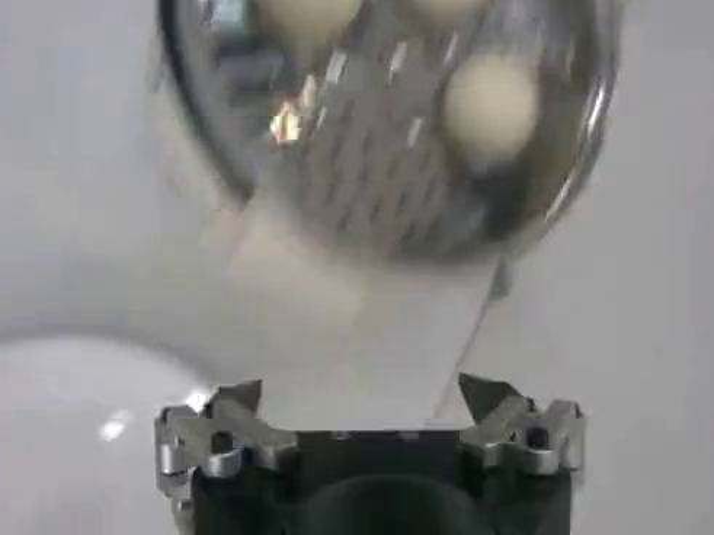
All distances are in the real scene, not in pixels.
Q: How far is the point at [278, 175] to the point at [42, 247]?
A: 20.6 cm
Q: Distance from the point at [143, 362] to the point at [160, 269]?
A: 7.8 cm
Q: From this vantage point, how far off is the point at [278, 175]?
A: 29.5 cm
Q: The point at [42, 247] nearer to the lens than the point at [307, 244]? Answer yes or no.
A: no
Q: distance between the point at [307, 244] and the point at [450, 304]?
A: 33.3 cm
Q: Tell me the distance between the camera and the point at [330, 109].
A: 31.2 cm
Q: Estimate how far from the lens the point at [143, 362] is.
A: 37.7 cm
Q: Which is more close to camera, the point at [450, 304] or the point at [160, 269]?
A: the point at [160, 269]
